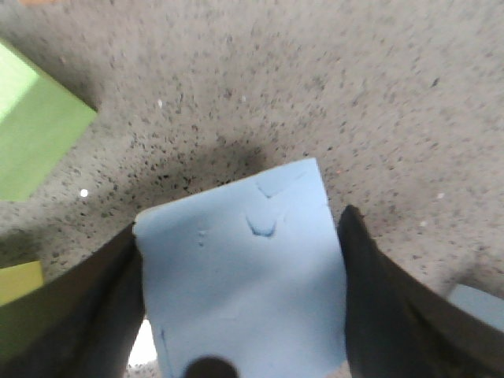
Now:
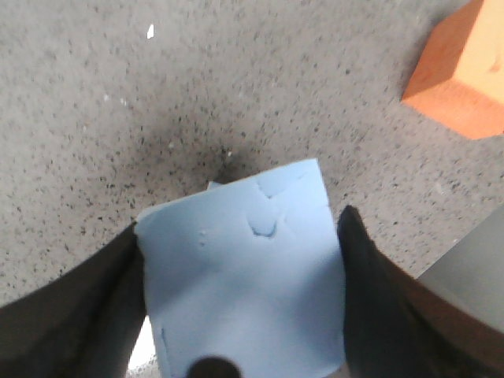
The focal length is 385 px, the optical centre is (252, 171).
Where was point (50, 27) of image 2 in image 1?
[325, 57]
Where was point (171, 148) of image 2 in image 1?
[424, 228]
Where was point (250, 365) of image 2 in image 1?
moved
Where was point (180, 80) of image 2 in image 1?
[453, 152]
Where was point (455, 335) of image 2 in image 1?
on the gripper
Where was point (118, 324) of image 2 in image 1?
on the gripper
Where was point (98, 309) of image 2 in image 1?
on the gripper
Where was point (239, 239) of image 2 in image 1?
moved
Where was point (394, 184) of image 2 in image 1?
out of view
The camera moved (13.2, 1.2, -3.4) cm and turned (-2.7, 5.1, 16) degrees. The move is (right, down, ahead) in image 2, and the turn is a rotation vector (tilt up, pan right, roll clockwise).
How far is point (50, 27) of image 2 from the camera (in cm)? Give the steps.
In image 1: (325, 57)
Lens distortion: small
Corrected for the turn = (325, 57) rotated by (2.7, -5.1, -16) degrees = (254, 27)
Disparity in x = 254 - 50 = 204 px
Pixels from centre = 254 - 252 = 2 px
Depth = (focal length × move right - pixels from centre × move ahead) / disparity = (385 × 13.2 - 2 × (-3.4)) / 204 = (5082 - (-6.8)) / 204 = 5088.8 / 204 = 24.9 cm
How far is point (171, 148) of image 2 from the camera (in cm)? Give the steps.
In image 1: (424, 228)
Lens distortion: small
Corrected for the turn = (424, 228) rotated by (2.7, -5.1, -16) degrees = (390, 165)
Disparity in x = 390 - 171 = 219 px
Pixels from centre = 390 - 252 = 138 px
Depth = (focal length × move right - pixels from centre × move ahead) / disparity = (385 × 13.2 - 138 × (-3.4)) / 219 = (5082 - (-469.2)) / 219 = 5551.2 / 219 = 25.3 cm
